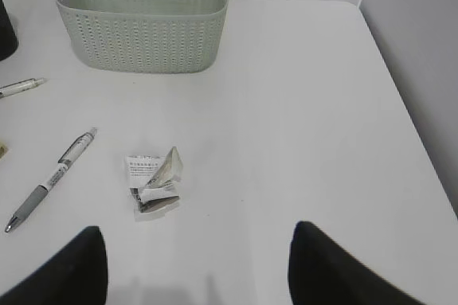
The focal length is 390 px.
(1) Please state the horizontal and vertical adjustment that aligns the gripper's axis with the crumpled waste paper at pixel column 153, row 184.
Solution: left: 4.3 cm, then down: 10.0 cm
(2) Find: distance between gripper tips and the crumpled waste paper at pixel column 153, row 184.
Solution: about 27.5 cm
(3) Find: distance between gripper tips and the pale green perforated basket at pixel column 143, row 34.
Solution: about 40.1 cm
